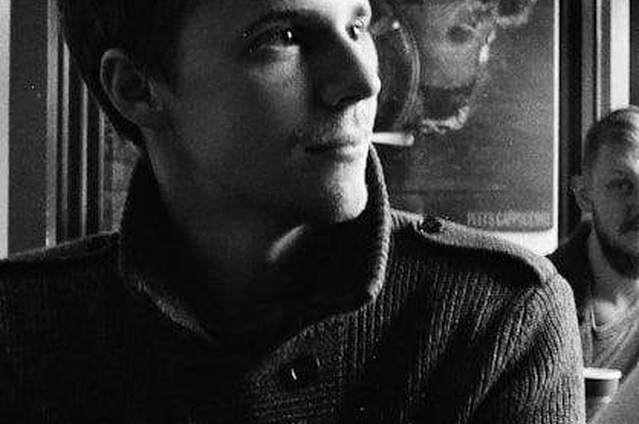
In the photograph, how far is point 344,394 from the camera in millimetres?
1058

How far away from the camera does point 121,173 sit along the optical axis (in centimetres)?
528

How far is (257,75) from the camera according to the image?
102 cm

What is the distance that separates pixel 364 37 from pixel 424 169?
439 centimetres

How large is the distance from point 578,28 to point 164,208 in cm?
429

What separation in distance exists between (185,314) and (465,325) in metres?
0.22

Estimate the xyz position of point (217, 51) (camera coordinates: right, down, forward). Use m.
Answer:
(-0.08, -0.12, 1.03)

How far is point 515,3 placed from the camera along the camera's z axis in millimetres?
5308

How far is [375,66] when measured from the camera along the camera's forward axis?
103cm

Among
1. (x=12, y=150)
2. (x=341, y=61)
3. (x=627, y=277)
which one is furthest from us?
(x=12, y=150)

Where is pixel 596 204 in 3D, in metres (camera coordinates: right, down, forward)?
(0.61, -0.02, 2.95)

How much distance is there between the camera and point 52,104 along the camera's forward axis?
489cm

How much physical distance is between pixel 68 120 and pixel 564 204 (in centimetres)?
193

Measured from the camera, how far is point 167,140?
113cm

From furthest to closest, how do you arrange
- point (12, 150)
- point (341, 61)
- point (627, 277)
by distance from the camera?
1. point (12, 150)
2. point (627, 277)
3. point (341, 61)

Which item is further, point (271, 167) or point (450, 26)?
point (450, 26)

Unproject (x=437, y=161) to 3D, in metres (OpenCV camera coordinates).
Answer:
(0.48, -0.20, 5.42)

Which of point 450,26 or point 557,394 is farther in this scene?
point 450,26

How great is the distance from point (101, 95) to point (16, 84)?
3804 mm

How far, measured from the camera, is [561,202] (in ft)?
17.4

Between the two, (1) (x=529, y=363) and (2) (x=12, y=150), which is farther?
(2) (x=12, y=150)

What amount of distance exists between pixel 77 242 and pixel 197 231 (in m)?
0.14

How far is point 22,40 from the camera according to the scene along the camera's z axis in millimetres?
4844
